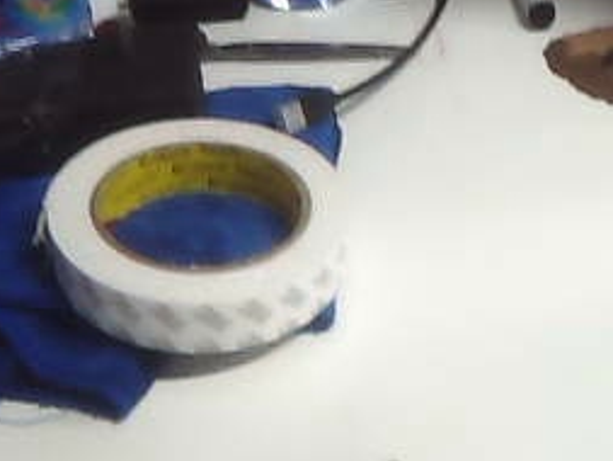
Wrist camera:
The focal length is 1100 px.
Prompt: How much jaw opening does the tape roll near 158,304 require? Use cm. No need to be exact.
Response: ~11 centimetres

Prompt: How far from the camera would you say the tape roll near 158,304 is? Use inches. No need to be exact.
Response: ~15 inches

